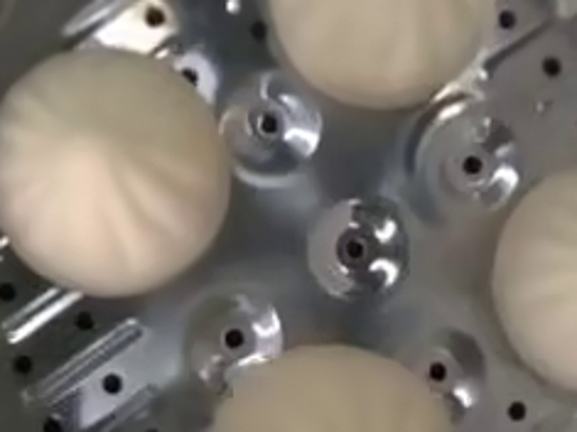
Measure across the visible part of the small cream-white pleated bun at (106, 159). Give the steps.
True size ≈ 7.4 cm
Endpoints: (106, 50), (106, 295)
Apparent size = 295 − 50 = 245 px
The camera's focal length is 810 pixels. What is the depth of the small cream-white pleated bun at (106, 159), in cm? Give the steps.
Depth = focal length × true size ÷ apparent size = 810 × 7.4 ÷ 245 = 24.5 cm
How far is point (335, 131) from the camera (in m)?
0.281
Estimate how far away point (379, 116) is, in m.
0.282
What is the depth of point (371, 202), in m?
0.281
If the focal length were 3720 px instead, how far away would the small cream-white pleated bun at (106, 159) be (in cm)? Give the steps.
Depth = focal length × true size ÷ apparent size = 3720 × 7.4 ÷ 245 = 112.4 cm
